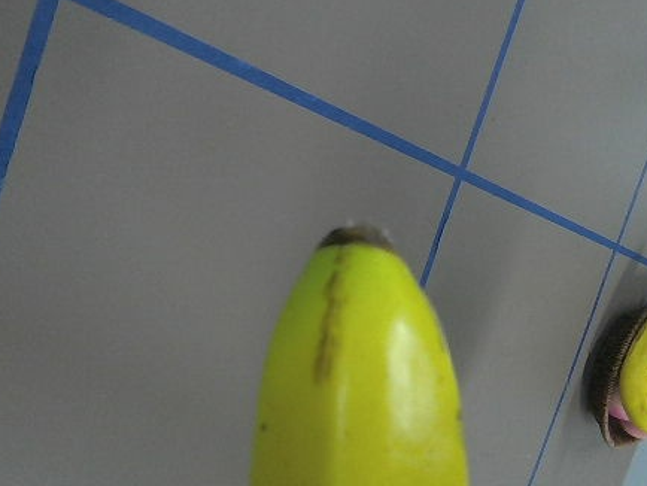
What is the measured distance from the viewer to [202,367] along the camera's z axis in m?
0.472

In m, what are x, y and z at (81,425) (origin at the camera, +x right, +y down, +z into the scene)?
(-0.148, 0.112, 0.416)

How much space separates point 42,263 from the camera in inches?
14.54

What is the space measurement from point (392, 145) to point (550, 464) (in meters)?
0.632

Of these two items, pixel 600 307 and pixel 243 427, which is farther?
pixel 600 307

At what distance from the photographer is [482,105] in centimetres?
61.8

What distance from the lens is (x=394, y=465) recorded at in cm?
11.6

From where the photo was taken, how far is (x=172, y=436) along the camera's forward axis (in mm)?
471

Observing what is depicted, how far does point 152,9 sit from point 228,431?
0.987 ft

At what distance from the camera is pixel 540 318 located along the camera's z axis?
0.822m

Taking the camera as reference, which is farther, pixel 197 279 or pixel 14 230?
pixel 197 279

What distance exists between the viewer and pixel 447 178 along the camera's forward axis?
61.3 cm

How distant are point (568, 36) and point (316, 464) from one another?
66.6cm

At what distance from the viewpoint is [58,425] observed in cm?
40.5

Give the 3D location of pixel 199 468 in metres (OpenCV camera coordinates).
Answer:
(-0.090, 0.163, 0.497)

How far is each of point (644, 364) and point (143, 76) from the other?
30.65 inches

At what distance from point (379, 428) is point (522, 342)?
729mm

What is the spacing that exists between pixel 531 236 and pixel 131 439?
0.481 metres

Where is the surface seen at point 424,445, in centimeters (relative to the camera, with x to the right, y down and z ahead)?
(1.7, 3.5, 12.0)

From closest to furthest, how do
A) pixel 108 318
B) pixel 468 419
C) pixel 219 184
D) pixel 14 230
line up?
pixel 14 230
pixel 108 318
pixel 219 184
pixel 468 419

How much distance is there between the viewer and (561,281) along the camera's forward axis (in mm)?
835

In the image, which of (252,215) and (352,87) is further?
(352,87)

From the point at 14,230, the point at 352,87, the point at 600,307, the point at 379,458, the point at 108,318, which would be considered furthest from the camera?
the point at 600,307
